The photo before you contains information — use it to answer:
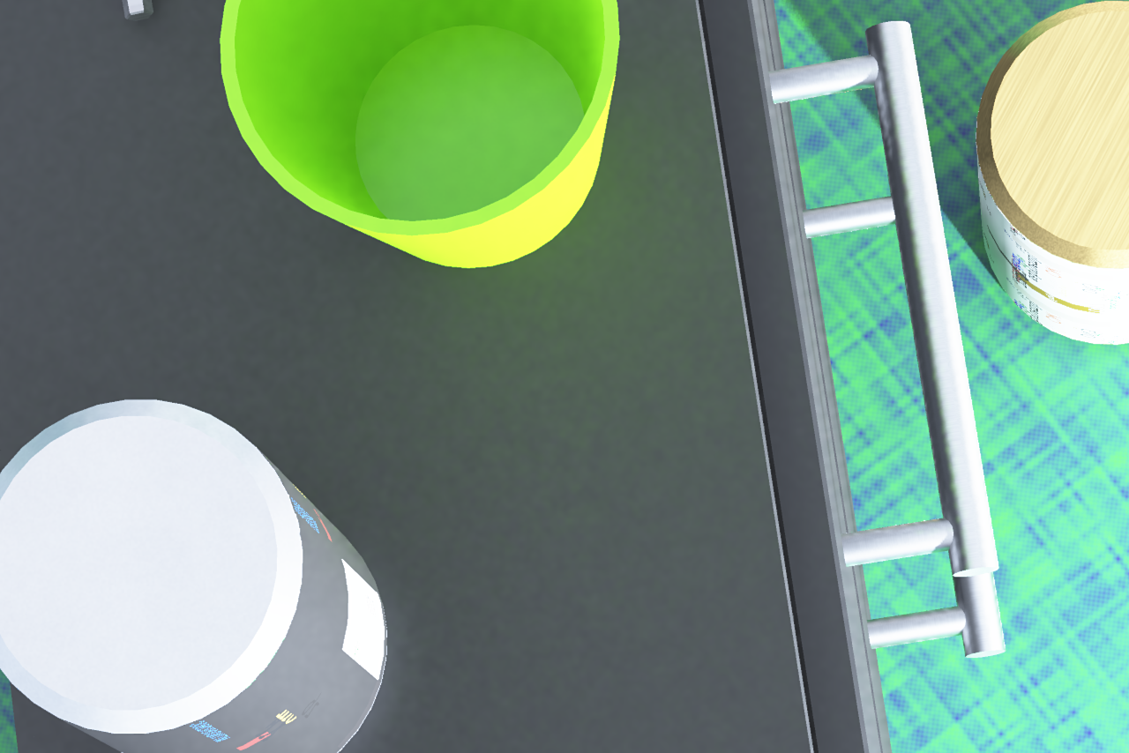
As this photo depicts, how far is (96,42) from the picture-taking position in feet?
3.33

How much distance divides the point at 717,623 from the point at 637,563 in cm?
2.2

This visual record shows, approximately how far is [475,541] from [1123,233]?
0.27 meters

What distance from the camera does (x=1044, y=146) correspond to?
119.4cm

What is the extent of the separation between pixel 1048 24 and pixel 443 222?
13.26 inches

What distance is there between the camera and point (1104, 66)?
1196 millimetres

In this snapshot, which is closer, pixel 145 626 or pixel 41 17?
pixel 145 626

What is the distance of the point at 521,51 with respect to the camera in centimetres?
100.1

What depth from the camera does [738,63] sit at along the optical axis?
3.344ft

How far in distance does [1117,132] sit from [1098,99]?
0.01 m

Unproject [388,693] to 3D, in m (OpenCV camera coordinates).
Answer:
(-0.039, 0.070, 0.980)

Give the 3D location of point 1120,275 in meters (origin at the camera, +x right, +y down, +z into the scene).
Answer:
(0.149, -0.027, 1.197)

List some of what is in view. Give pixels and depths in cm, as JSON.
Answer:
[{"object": "cup", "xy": [428, 114], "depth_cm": 100.0}]

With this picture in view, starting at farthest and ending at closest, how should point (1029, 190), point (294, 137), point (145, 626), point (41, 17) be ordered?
1. point (1029, 190)
2. point (41, 17)
3. point (294, 137)
4. point (145, 626)

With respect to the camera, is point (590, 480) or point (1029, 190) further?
point (1029, 190)

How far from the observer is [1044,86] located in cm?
119.7

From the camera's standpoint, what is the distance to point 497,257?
38.58 inches

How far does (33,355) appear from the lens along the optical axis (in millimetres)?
1004
